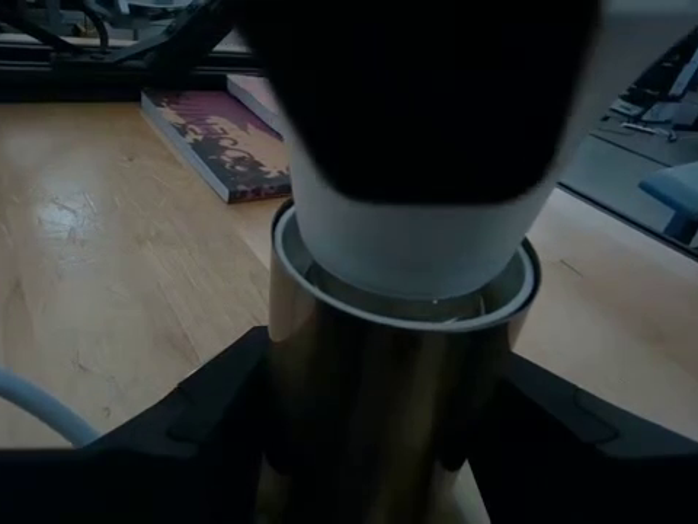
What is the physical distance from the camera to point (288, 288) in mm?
67

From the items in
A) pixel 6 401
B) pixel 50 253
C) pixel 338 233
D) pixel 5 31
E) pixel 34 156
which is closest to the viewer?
pixel 338 233

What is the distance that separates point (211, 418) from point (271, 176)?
7.51 inches

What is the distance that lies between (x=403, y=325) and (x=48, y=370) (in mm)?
121

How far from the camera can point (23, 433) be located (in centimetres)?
11.7

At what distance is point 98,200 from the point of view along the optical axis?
207 mm

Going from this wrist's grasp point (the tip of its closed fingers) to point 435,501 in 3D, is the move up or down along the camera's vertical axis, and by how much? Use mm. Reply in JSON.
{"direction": "down", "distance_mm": 25}

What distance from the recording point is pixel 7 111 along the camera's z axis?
0.259m

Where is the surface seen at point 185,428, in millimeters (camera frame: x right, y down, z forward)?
(-22, 22, 60)

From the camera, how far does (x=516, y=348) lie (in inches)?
7.28

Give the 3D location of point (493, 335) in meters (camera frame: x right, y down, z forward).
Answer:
(0.020, 0.010, 0.066)

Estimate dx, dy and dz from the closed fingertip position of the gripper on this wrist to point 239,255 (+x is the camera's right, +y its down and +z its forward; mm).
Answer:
(-49, -23, 85)

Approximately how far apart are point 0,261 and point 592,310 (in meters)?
0.244

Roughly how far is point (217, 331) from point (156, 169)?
0.399 feet

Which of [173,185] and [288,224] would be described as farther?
[173,185]

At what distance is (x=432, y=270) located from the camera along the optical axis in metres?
0.062

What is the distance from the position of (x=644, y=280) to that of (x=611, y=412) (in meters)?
0.215

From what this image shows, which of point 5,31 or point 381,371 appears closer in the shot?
point 381,371

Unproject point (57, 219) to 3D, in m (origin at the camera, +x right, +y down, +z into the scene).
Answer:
(-0.123, -0.018, 0.190)

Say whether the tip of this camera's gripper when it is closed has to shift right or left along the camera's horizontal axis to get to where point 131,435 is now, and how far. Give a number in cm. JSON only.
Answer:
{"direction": "left", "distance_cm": 3.1}

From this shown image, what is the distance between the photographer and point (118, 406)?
12.7 cm

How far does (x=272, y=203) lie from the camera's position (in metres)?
0.234

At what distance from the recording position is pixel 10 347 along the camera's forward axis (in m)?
0.135

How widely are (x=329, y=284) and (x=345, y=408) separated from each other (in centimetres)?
1.9

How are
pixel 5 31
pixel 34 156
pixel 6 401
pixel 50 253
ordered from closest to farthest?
1. pixel 6 401
2. pixel 50 253
3. pixel 34 156
4. pixel 5 31

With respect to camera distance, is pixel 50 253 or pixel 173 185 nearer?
pixel 50 253

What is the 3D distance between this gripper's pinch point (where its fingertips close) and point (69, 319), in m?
0.103
